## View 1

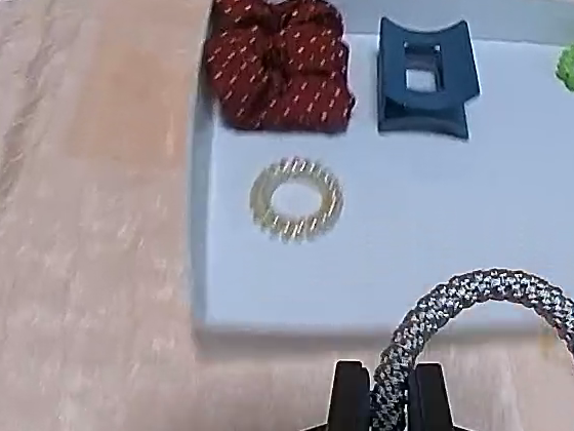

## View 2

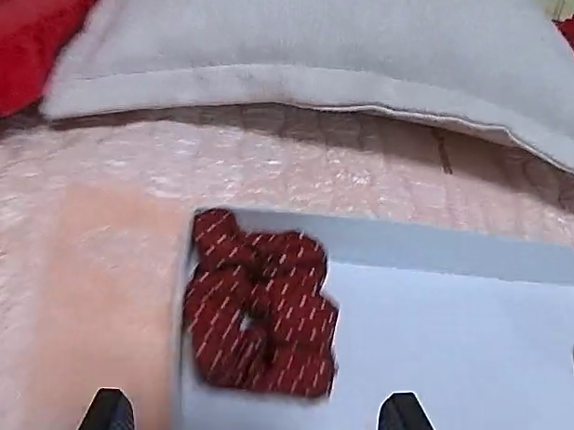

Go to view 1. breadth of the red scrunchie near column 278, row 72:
2.8 inches.
